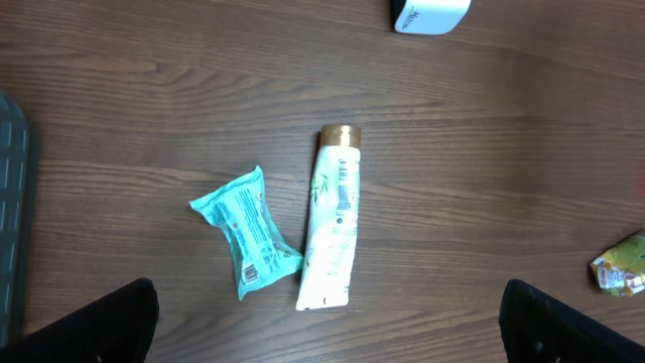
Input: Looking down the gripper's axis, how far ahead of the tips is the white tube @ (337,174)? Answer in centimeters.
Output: 26.2
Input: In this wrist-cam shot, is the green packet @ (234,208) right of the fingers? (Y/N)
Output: N
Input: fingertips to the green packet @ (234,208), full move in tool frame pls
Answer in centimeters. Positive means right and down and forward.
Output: -9.5, 10.7, 23.2
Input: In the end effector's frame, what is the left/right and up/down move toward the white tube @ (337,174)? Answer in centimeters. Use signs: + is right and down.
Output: 1.5, 8.2
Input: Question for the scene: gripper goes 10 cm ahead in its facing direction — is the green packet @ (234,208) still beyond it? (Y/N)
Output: Y
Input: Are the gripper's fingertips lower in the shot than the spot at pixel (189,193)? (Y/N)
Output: Y
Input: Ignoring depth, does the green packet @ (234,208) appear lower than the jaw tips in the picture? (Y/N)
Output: N
